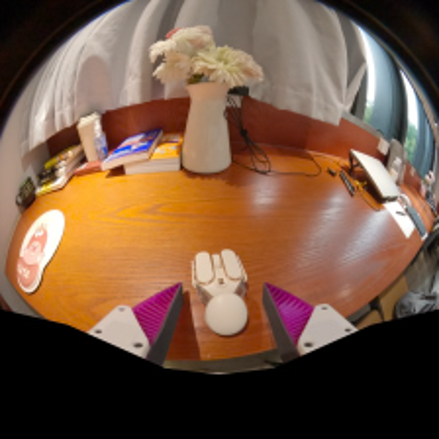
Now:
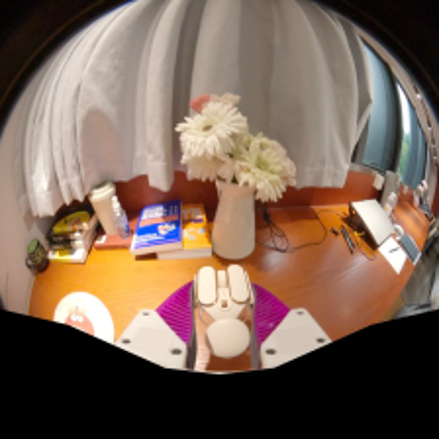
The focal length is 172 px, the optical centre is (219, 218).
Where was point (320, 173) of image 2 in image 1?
[307, 101]
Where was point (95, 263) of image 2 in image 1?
[71, 186]
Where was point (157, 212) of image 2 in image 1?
[137, 137]
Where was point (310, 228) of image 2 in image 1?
[302, 164]
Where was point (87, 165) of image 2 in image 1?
[79, 97]
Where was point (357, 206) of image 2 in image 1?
[358, 155]
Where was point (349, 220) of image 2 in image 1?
[350, 170]
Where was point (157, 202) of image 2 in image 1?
[140, 132]
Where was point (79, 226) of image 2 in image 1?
[65, 155]
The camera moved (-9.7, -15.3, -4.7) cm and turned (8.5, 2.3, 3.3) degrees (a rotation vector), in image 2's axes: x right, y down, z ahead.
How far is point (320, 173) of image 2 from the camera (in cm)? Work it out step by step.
Match in image 1: (307, 101)
Lens distortion: too large to triangulate
Depth by eye ≈ 45.6 cm
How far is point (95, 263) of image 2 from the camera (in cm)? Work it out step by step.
Match in image 1: (71, 186)
Lens distortion: too large to triangulate
Depth by eye ≈ 40.1 cm
